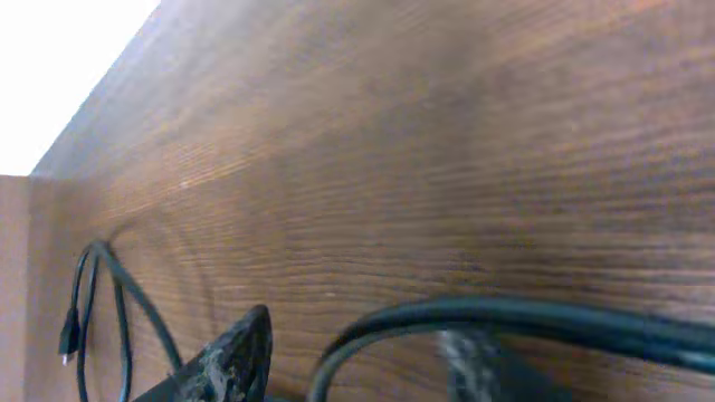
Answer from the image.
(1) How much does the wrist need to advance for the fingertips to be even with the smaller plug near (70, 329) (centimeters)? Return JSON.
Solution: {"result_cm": 21.1}
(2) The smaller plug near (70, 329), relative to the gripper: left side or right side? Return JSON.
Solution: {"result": "left"}
